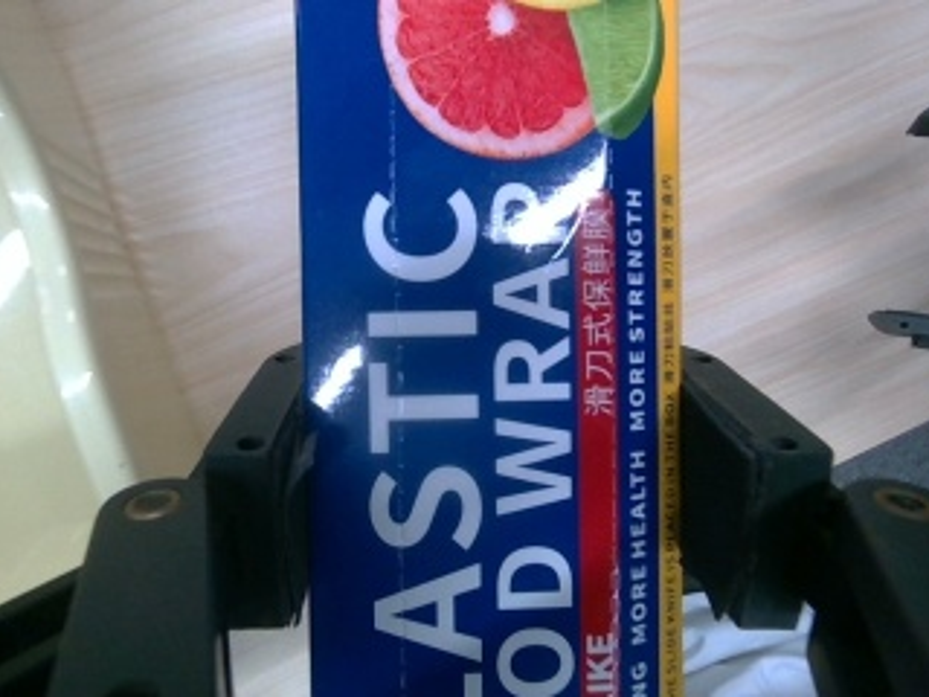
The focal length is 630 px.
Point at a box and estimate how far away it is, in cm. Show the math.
Position in the image: (489, 161)
Opposite edges: (305, 349), (677, 344)
Size in the image = √((677 − 305)² + (349 − 344)²) = 372 px
Real size ≈ 5.0 cm
Depth = focal length × real size ÷ size in the image = 630 × 5.0 ÷ 372 = 8.5 cm
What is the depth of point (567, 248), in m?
0.084
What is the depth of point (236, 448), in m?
0.071
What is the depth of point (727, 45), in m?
0.341
